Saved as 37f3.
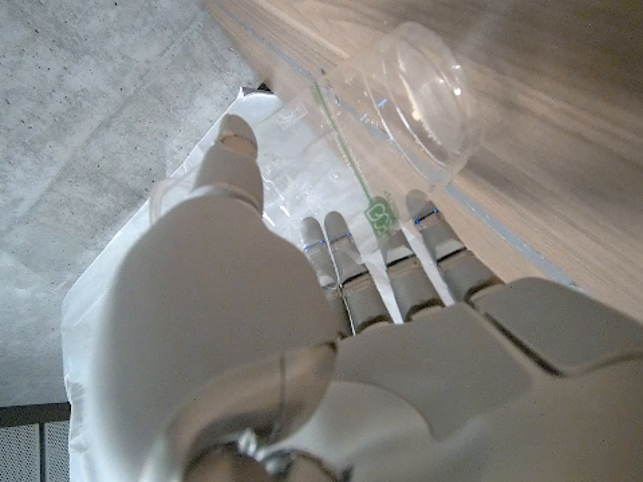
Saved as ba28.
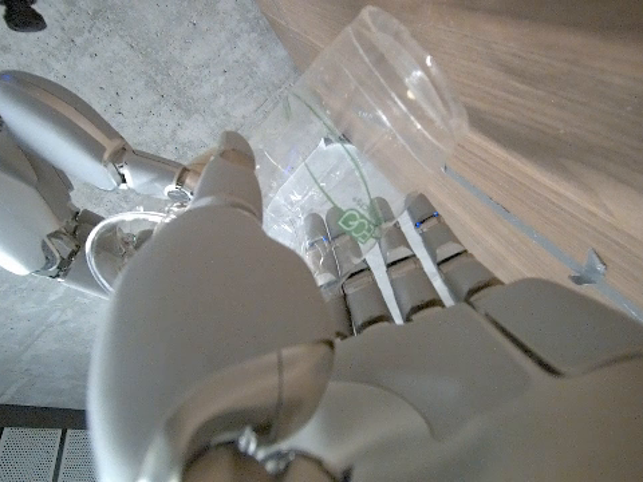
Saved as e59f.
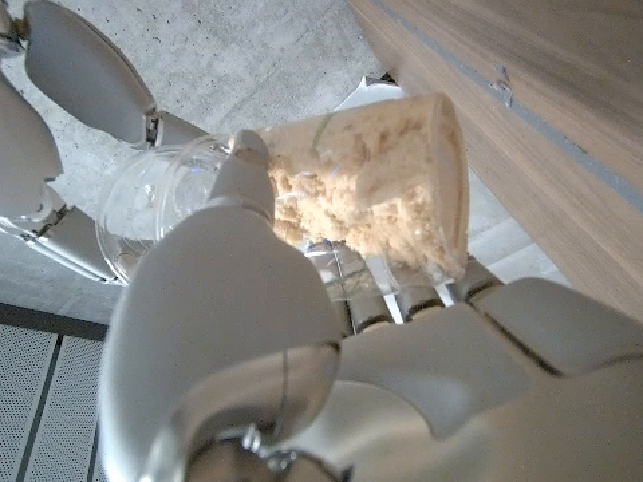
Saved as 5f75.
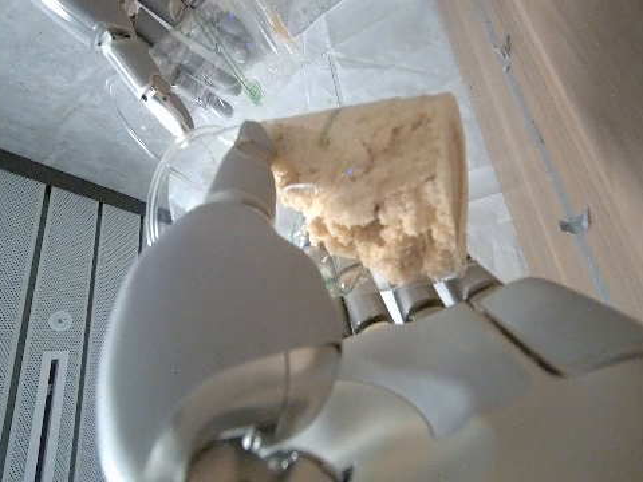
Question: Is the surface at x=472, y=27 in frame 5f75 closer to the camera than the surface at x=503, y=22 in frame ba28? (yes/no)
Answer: no

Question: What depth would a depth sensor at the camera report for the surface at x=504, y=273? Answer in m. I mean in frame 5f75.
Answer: 0.472

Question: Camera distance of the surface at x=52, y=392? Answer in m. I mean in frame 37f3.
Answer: 1.288

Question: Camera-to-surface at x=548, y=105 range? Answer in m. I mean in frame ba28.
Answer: 0.144

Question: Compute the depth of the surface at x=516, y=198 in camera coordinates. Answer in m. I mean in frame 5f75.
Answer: 0.428

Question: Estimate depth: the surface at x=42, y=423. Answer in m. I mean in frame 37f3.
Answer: 1.248

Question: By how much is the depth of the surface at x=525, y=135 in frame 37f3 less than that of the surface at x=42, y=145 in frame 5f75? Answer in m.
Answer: 1.052

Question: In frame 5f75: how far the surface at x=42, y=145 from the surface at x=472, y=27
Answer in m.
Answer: 1.508

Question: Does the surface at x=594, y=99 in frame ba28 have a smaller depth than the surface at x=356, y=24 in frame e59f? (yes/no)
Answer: yes

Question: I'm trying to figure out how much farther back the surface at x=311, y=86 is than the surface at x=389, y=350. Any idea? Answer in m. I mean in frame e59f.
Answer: 0.833

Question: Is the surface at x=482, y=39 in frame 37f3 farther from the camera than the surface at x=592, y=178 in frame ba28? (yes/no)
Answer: no

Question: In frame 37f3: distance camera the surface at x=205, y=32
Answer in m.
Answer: 0.809

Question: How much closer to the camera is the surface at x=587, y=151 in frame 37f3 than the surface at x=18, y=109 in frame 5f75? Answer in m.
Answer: 0.923

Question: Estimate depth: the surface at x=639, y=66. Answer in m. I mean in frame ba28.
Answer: 0.100

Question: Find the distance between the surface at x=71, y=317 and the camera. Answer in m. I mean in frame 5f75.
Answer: 1.197

